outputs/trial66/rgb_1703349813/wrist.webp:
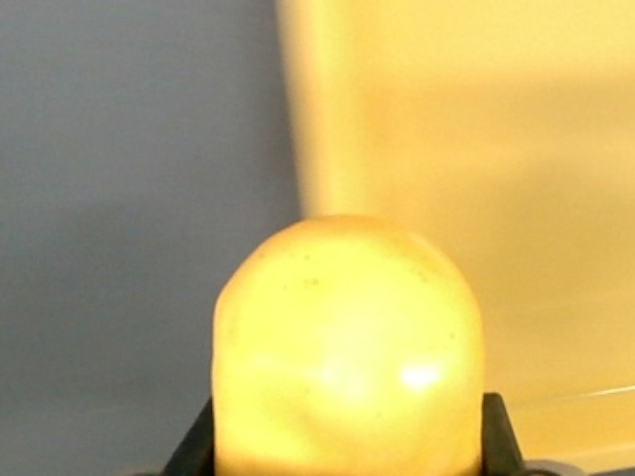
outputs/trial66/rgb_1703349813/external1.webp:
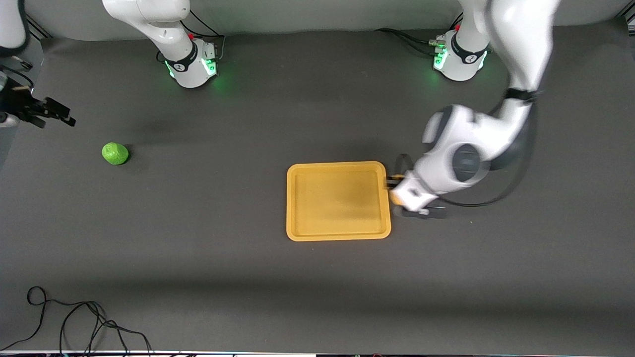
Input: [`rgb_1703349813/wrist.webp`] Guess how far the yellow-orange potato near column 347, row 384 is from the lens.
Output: 12.3 centimeters
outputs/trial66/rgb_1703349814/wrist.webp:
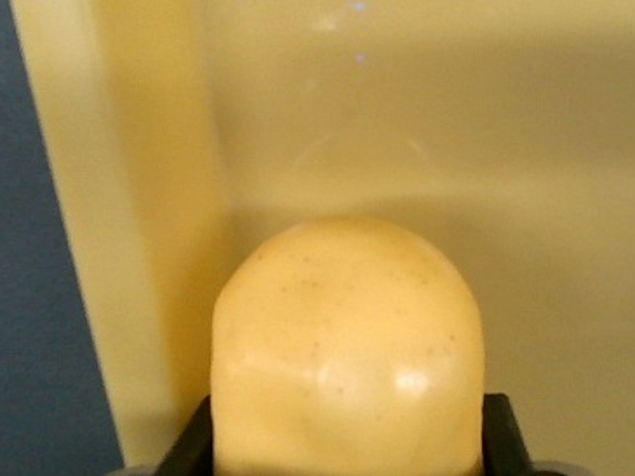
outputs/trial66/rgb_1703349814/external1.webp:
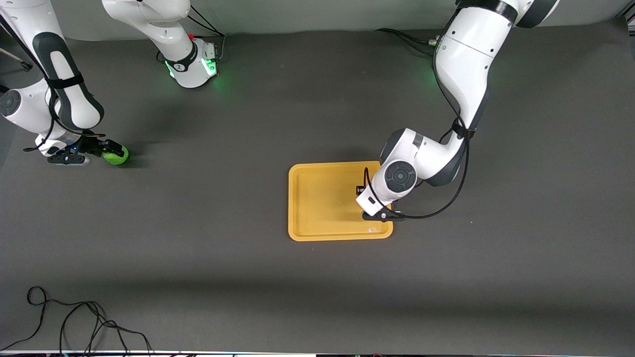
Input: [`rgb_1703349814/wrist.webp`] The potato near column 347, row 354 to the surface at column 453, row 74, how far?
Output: 7.2 centimeters
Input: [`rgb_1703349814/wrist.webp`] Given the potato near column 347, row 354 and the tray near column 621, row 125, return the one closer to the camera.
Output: the potato
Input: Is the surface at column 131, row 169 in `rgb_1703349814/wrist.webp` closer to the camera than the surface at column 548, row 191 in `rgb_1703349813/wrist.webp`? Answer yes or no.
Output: yes
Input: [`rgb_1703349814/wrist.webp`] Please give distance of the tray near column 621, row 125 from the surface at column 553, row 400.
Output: 7.7 centimeters
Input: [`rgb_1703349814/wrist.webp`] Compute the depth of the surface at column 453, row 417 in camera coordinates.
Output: 12.1 centimeters
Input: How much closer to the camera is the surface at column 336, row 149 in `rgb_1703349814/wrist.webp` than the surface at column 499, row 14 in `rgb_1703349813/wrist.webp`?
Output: 9.5 centimeters
